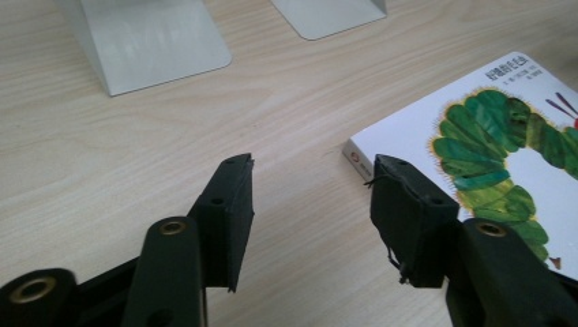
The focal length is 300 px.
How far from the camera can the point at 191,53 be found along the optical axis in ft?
0.689

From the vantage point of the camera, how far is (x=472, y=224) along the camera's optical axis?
69mm

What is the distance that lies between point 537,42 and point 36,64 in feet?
1.308

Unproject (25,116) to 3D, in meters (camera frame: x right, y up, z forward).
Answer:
(-0.155, 0.028, 0.172)

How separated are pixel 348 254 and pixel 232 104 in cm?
11.7

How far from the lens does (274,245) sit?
153mm

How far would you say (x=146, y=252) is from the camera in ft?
0.200

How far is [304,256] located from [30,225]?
0.137 m

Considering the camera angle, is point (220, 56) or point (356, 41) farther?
point (356, 41)

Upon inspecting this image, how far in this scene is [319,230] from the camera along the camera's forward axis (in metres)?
0.160

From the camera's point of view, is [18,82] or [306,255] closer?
[306,255]

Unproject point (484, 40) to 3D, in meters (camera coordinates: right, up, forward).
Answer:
(0.172, 0.109, 0.258)

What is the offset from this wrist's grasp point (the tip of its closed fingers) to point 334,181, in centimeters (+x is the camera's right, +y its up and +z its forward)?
(1.7, -0.3, 6.1)

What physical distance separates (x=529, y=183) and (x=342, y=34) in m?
0.166

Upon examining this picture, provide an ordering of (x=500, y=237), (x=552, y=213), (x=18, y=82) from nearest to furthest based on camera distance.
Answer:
(x=500, y=237) < (x=552, y=213) < (x=18, y=82)

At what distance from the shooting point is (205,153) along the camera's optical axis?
174mm

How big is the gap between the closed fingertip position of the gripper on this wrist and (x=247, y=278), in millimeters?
65

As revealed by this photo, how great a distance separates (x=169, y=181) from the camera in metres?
0.163

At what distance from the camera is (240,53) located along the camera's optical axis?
0.216m

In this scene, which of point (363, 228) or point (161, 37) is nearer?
point (363, 228)

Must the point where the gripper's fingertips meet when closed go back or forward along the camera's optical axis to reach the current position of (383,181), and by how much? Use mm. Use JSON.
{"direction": "back", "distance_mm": 21}

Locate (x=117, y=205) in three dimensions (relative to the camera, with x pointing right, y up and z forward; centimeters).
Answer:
(-9.0, -2.2, 15.4)

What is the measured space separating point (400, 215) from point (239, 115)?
132mm

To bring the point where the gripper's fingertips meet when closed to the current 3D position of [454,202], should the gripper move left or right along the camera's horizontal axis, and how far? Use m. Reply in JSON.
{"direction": "right", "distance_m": 0.032}

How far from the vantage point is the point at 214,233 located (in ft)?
0.243

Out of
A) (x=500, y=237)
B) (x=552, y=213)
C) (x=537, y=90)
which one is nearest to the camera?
(x=500, y=237)

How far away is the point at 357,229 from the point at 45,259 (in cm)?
15.5
